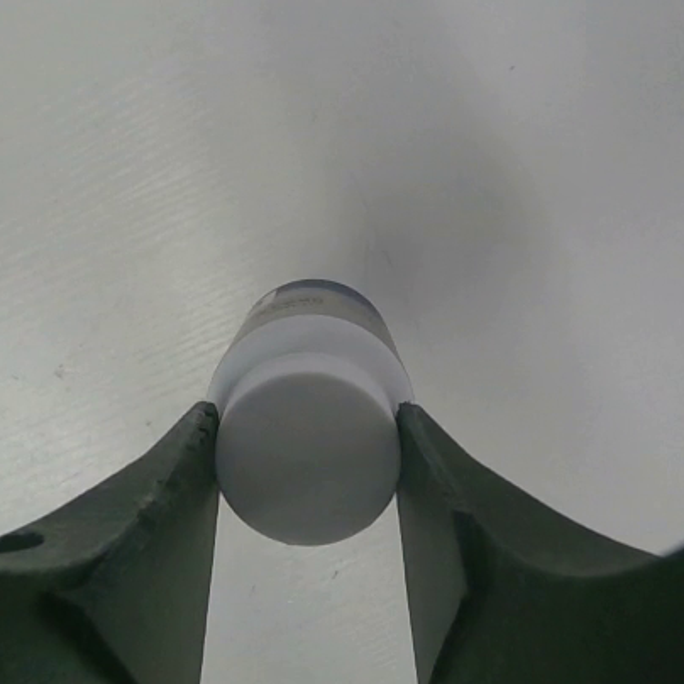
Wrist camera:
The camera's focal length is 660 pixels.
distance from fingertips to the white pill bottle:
2.0 centimeters
